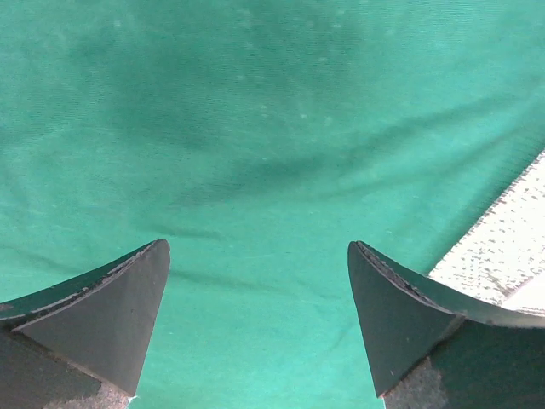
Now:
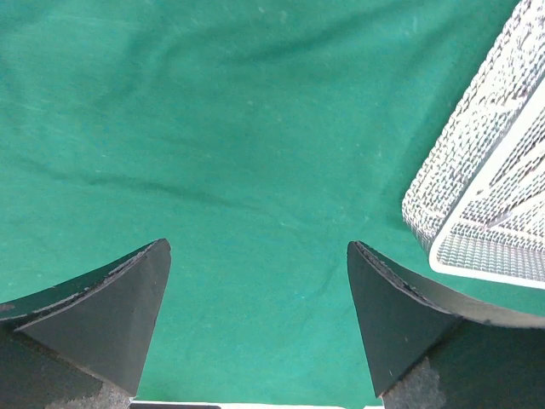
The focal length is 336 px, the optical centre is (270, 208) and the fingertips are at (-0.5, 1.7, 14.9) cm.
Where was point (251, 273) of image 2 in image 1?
[265, 337]
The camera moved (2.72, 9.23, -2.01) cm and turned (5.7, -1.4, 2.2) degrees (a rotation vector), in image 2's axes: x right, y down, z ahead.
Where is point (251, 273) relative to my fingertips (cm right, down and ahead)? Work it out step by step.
Same point in image 1: (265, 337)
Lens distortion: small
Without the rotation = (265, 337) rotated by (-5.7, 1.4, -2.2) degrees = (279, 377)
Shift in y = 377 - 273 = 104 px
Pixels from centre = 377 - 208 = 169 px
Depth = (focal length * move down - pixels from centre * move ahead) / shift = (336 * 9.23 - 169 * (-2.01)) / 104 = (3101.28 - (-339.69)) / 104 = 3440.97 / 104 = 33.1 cm
Right of the camera = (x - centre x) * depth / focal length = (251 - 270) * 33.1 / 336 = -1.9 cm
Down from the camera = (y - centre y) * depth / focal length = (273 - 208) * 33.1 / 336 = 6.4 cm
From the fingertips = (right, down, depth) - fingertips = (-1.9, 6.4, 33.1) - (-0.5, 1.7, 14.9) = (-1.4, 4.7, 18.2) cm
Would closing now pinch that exact spot? no
